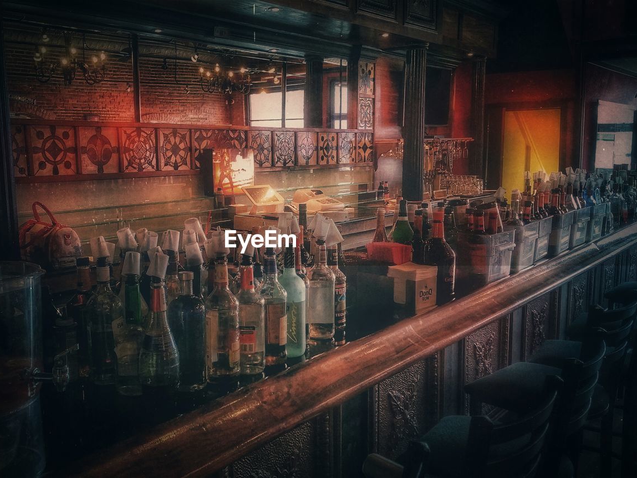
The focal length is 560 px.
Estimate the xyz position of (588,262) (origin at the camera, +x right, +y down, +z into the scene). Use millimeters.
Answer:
(1373, 117, 2871)

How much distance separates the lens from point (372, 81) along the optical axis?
686 centimetres

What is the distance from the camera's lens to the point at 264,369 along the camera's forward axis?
4.59ft

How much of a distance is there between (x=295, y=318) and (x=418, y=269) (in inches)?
22.7

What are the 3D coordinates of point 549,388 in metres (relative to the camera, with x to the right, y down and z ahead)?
(0.52, 0.33, 1.26)

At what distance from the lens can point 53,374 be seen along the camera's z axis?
3.40 feet

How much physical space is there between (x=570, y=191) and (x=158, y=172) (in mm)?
3096

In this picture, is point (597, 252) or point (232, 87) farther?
point (232, 87)

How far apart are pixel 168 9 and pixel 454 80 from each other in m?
4.89

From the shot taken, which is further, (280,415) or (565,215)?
(565,215)

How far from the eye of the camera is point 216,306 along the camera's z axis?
1.34m

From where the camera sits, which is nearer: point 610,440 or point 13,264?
point 13,264

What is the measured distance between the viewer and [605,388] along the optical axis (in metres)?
2.28

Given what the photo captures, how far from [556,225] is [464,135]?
5.93 meters

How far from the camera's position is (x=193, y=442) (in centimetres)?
109

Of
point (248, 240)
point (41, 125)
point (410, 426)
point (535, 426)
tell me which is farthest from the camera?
point (41, 125)

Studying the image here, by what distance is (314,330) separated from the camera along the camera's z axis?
165 centimetres

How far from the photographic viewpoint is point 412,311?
6.24ft

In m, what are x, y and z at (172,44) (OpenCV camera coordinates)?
(-2.28, -3.03, 8.75)

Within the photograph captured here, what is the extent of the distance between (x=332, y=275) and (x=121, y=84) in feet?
29.6

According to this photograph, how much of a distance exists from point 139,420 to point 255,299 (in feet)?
1.26

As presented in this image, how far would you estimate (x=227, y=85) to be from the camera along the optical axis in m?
9.20

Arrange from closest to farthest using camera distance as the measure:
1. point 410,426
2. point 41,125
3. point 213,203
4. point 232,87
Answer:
point 410,426, point 41,125, point 213,203, point 232,87
